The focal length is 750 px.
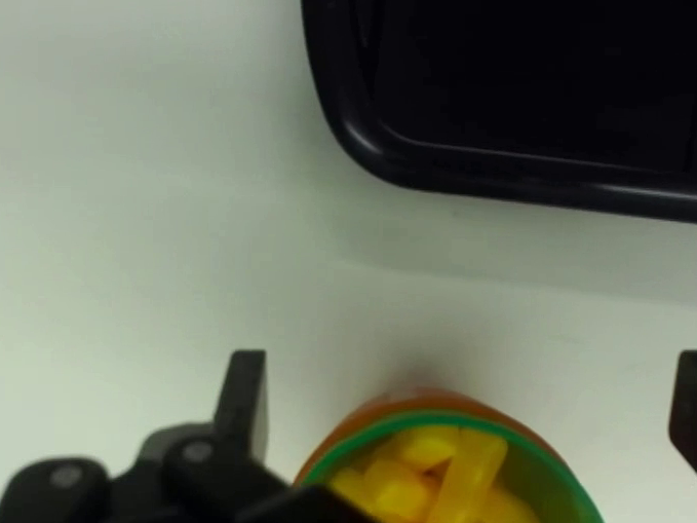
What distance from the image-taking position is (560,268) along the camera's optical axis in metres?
0.255

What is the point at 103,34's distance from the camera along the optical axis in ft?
0.850

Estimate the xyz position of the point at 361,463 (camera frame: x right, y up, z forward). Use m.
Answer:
(0.004, -0.055, 0.204)

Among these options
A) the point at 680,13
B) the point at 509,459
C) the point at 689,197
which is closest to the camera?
the point at 509,459

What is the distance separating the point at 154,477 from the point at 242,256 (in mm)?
151

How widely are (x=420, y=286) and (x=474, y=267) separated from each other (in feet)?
0.063

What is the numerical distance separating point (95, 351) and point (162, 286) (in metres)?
0.034

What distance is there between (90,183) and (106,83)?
3.5cm

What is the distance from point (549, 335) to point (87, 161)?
170mm

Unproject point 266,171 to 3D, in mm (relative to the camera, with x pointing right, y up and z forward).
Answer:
(-28, 31, 258)

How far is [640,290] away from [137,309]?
0.563 ft

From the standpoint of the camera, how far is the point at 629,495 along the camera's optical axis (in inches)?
10.10

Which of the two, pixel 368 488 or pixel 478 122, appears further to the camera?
pixel 478 122

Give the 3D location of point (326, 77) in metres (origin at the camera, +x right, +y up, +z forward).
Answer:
(-0.007, 0.055, 0.228)

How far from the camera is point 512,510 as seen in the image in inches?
7.86

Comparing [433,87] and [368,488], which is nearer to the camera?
[368,488]

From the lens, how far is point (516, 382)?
25.7cm

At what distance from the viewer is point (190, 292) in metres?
0.261

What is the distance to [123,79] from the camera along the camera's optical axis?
0.259 meters

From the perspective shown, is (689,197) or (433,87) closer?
(689,197)

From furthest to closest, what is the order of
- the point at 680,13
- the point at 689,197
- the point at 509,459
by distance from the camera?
the point at 680,13, the point at 689,197, the point at 509,459

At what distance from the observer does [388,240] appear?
25.7cm

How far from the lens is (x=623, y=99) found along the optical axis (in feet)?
0.817
